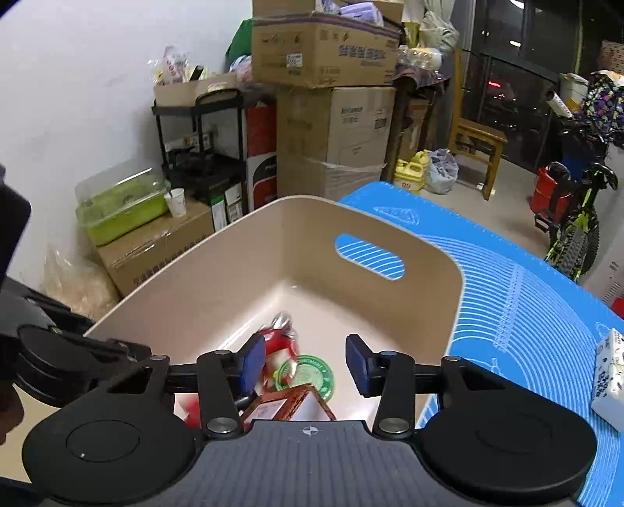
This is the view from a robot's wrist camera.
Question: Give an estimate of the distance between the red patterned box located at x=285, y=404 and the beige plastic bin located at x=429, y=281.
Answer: I get 7 inches.

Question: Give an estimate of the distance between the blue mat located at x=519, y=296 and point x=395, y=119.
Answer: I get 37 inches.

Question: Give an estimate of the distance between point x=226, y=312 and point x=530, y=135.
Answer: I get 122 inches.

